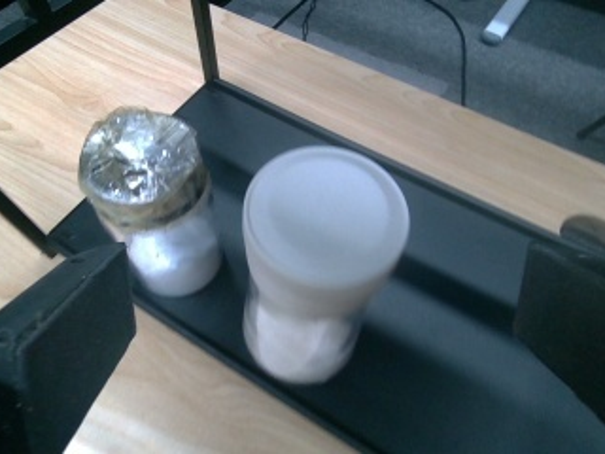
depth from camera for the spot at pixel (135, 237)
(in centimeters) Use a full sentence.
Seen from the camera, the spot at pixel (135, 237) lies at a depth of 19.6 centimeters.
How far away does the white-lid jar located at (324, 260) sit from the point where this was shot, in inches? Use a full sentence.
In camera coordinates, the white-lid jar located at (324, 260) has a depth of 5.2 inches.
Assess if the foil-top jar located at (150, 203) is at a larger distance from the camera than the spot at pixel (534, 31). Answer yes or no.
No
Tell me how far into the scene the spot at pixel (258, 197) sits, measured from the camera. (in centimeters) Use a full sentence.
The z-distance from the camera to the spot at pixel (258, 197) is 14.1 centimeters.
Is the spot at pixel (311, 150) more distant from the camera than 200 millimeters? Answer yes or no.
No
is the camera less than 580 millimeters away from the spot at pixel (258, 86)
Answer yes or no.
Yes
